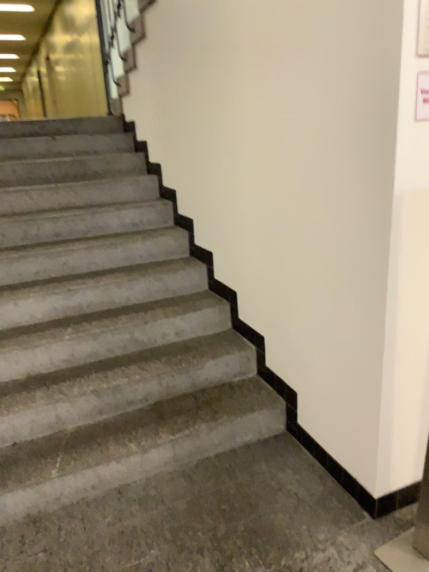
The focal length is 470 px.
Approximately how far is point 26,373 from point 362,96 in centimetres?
187

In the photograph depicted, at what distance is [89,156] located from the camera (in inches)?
149

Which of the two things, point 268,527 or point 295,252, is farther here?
point 295,252

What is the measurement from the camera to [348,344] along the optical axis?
5.70 ft

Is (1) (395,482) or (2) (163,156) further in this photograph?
(2) (163,156)

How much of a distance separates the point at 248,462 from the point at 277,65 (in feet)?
5.50

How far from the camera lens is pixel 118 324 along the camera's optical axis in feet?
8.50

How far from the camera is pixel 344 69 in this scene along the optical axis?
1.51m

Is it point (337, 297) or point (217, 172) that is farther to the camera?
point (217, 172)

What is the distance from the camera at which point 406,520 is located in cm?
175

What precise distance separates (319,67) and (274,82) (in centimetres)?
30

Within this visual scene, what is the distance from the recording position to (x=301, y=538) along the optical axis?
5.54ft

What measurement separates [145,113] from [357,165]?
7.96ft

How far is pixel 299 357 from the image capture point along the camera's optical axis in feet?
6.86

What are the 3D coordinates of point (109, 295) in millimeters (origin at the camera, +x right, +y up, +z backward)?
(-602, -88, -2732)

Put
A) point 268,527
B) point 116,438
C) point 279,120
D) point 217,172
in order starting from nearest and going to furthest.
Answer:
point 268,527, point 279,120, point 116,438, point 217,172

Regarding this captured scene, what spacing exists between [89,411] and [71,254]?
3.64ft

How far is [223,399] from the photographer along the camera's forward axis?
2352mm

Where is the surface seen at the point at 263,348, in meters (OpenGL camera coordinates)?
(0.26, -0.35, -2.43)

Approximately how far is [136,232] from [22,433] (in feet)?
5.13

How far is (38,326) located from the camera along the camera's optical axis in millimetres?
2480

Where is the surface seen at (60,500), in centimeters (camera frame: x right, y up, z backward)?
(-62, -89, -191)

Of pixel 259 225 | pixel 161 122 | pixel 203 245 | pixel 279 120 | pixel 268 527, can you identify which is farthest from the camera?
pixel 161 122
